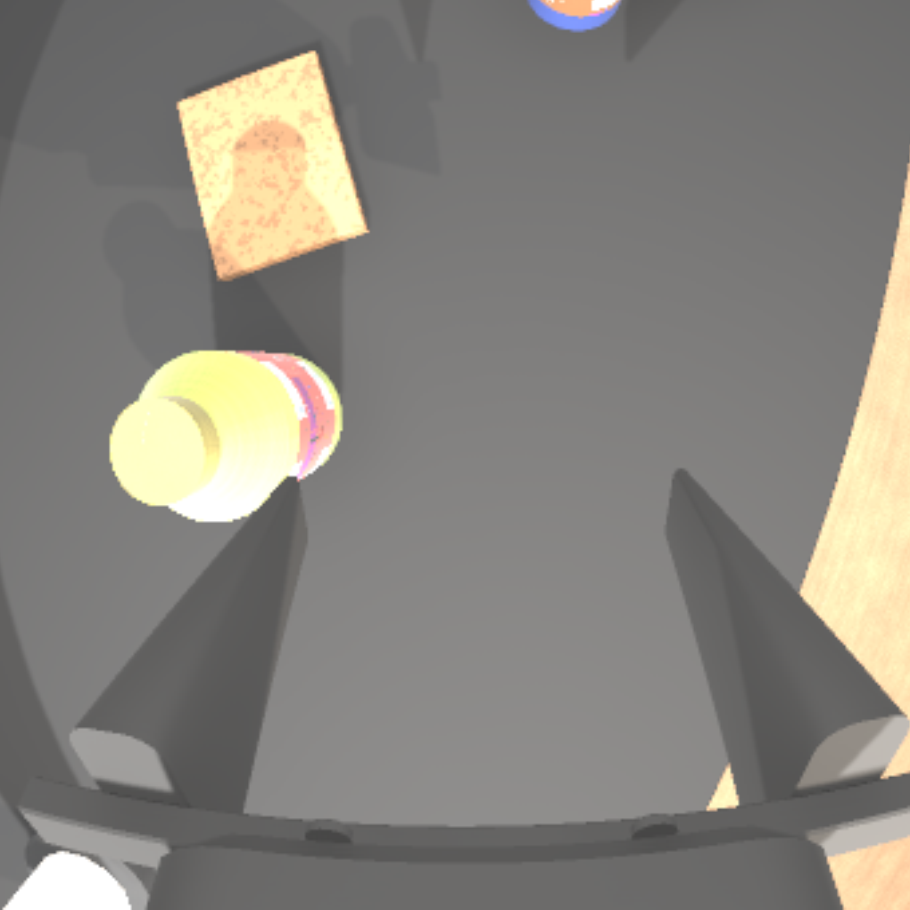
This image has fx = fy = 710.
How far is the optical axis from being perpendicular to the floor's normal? about 82°
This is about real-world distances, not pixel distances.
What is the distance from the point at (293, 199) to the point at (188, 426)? about 151 mm
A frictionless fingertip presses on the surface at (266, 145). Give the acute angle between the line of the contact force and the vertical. about 0°
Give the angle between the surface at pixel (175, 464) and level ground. about 0°
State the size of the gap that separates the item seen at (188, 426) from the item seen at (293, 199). about 39 mm
